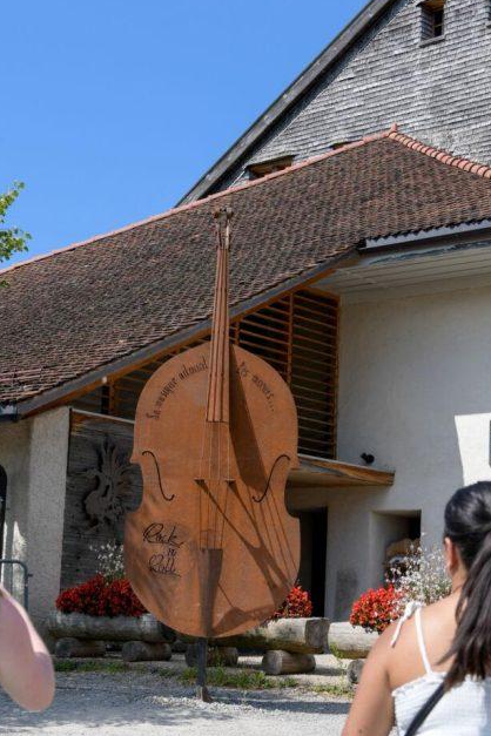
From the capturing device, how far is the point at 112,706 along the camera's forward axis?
11.5 metres

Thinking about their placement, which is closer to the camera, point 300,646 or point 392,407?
point 300,646

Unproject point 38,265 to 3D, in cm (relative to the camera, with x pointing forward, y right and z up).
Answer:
(2651, -384, 189)

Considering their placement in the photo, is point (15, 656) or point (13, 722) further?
point (13, 722)

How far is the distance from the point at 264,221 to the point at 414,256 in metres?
3.91

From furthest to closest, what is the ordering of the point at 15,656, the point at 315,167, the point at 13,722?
the point at 315,167, the point at 13,722, the point at 15,656

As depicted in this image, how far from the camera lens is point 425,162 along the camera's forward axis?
24.2m

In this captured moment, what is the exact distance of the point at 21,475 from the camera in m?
17.0

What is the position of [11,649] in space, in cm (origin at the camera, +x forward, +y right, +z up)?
(280, -47, -56)

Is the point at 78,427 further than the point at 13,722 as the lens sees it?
Yes

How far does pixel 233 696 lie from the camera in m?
12.6

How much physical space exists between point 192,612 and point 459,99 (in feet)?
58.3

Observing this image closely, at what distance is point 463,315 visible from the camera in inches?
851

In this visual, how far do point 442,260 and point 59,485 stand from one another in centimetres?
664

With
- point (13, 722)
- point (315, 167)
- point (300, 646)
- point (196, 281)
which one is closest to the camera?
point (13, 722)

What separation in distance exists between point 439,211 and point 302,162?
7.27 metres

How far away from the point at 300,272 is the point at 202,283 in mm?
1766

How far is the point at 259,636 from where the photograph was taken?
45.8 feet

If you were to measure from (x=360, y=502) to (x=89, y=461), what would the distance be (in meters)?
5.88

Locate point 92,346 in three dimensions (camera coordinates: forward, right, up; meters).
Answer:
(17.84, -1.92, 0.26)

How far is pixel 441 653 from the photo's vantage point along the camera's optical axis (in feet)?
9.28

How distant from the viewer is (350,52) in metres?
29.5

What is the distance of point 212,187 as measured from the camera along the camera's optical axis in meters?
30.8
